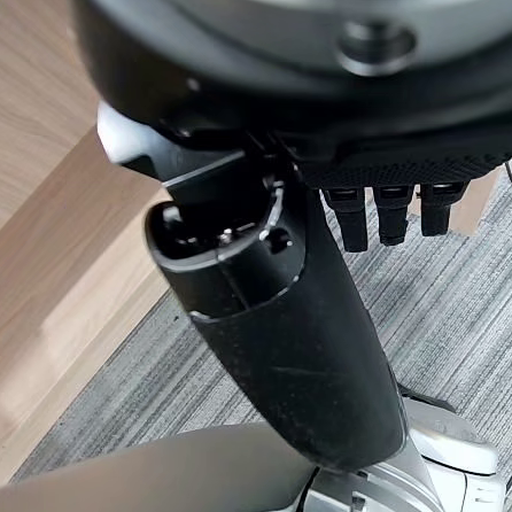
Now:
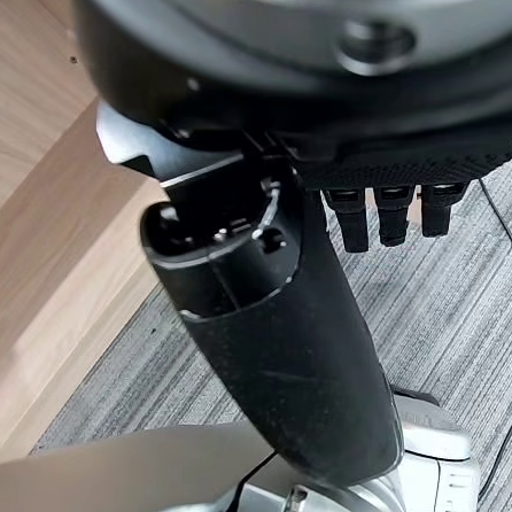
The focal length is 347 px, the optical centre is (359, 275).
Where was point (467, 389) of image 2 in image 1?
[485, 399]
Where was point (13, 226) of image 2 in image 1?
[46, 208]
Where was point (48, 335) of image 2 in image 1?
[76, 316]
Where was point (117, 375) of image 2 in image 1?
[139, 360]
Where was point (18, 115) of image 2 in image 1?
[58, 99]
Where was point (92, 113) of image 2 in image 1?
hidden
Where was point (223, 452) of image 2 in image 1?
[271, 463]
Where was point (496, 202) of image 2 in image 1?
out of view
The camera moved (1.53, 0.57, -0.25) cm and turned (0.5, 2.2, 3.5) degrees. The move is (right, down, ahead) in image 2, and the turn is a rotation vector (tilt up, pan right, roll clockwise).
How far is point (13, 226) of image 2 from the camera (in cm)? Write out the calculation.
In image 1: (46, 208)
Lens distortion: small
Without the rotation = (46, 208) rotated by (-0.5, -2.2, -3.5) degrees = (18, 229)
Shift in x = 18 - 13 = 5 px, too small to triangulate
Estimated depth: about 62.2 cm
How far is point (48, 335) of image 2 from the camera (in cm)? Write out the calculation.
In image 1: (76, 316)
Lens distortion: small
Without the rotation = (76, 316) rotated by (-0.5, -2.2, -3.5) degrees = (56, 339)
Shift in x = 56 - 48 = 8 px, too small to triangulate
Estimated depth: about 57.4 cm
